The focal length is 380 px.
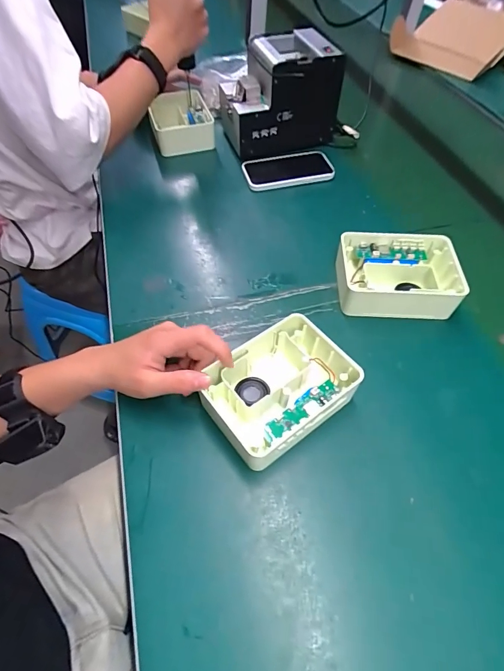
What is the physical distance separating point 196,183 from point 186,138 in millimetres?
83

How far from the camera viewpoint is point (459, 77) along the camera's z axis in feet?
3.093

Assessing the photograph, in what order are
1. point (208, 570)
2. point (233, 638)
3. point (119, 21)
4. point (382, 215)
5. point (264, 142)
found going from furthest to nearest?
point (119, 21) → point (264, 142) → point (382, 215) → point (208, 570) → point (233, 638)

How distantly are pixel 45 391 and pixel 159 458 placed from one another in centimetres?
14.4

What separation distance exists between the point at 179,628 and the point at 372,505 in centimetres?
19.3

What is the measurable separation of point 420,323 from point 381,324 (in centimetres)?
4.8

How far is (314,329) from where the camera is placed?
0.413 metres

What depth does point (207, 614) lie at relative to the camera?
302 millimetres

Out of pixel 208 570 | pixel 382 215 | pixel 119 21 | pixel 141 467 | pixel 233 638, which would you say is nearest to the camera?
pixel 233 638

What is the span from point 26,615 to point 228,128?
80.0 centimetres

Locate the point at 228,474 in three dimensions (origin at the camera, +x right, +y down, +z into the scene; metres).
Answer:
(-0.023, 0.134, 0.366)

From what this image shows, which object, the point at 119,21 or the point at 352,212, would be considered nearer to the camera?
the point at 352,212

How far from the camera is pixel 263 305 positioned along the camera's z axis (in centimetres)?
49.3

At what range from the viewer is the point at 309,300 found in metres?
0.496

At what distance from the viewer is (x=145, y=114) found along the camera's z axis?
28.06 inches

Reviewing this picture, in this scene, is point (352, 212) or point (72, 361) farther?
point (352, 212)

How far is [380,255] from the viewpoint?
1.650ft

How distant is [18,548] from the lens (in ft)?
1.450

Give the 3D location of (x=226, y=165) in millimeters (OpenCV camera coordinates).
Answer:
(-44, -297, 661)

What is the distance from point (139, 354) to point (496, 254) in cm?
54.8

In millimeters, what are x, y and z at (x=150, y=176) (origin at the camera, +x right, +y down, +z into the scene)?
(-193, -302, 719)

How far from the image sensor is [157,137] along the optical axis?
2.238ft

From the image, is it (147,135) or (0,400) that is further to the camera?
(147,135)
